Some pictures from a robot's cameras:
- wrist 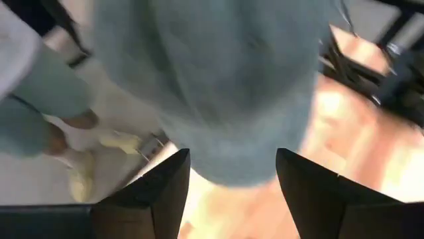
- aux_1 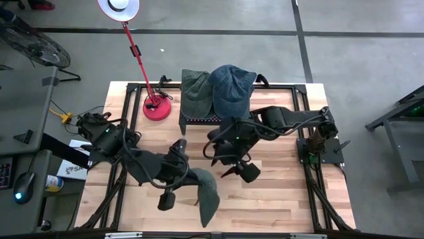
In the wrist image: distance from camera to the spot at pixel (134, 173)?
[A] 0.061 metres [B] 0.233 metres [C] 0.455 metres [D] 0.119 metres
[C]
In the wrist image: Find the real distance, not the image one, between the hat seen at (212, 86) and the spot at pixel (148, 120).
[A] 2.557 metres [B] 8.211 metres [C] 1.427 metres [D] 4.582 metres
[C]
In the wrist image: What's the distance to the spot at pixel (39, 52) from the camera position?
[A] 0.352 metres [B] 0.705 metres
[B]
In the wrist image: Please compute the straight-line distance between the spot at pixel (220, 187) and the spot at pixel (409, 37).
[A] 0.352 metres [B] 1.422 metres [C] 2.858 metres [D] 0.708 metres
[D]
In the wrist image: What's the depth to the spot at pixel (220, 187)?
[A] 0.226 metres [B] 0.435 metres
[B]
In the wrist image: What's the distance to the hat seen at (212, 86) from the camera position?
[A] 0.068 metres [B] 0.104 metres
[B]
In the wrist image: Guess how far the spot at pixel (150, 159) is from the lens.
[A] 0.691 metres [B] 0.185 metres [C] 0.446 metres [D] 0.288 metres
[C]
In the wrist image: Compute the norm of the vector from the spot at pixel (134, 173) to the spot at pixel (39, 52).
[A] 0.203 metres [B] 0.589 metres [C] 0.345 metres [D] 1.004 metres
[B]
